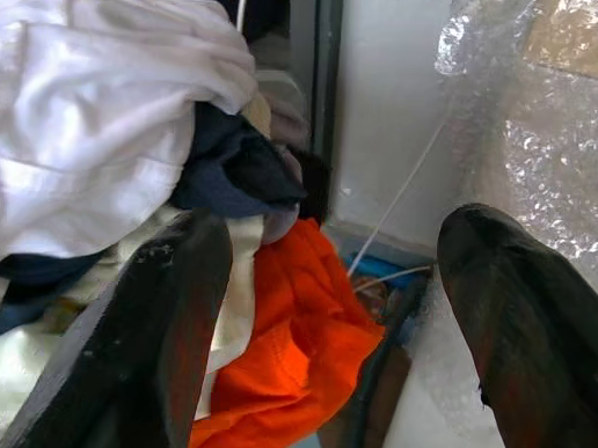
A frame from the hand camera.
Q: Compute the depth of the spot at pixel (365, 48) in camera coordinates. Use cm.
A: 84.3
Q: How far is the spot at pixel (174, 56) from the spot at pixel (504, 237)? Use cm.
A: 17.6
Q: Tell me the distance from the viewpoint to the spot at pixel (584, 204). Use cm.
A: 25.6
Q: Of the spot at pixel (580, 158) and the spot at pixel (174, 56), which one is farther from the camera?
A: spot at pixel (580, 158)
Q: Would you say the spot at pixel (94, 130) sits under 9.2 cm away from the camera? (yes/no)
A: no
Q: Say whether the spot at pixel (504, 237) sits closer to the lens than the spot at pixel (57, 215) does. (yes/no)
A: yes
